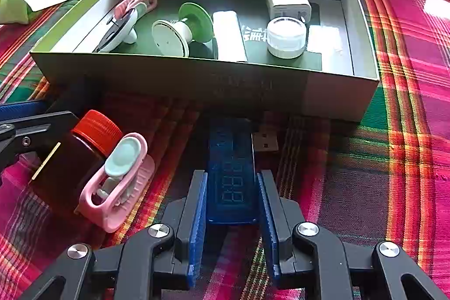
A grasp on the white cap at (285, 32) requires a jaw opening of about 2.7 cm.
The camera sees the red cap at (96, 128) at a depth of 12.9 cm.
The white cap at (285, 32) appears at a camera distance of 17.4 cm.
